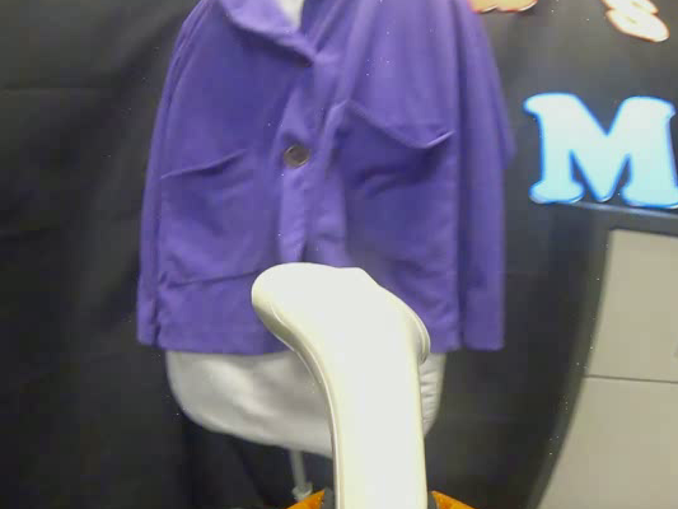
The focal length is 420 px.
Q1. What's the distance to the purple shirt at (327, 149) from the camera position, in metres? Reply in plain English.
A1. About 0.353 m.

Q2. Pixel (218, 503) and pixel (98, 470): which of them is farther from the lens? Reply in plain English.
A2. Pixel (218, 503) lies farther out.

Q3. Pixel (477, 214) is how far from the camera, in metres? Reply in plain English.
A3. It's 0.361 m away.

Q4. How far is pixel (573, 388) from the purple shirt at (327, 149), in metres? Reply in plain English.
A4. Somewhere around 0.321 m.

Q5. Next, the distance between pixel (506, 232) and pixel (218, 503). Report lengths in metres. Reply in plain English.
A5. Somewhere around 1.198 m.

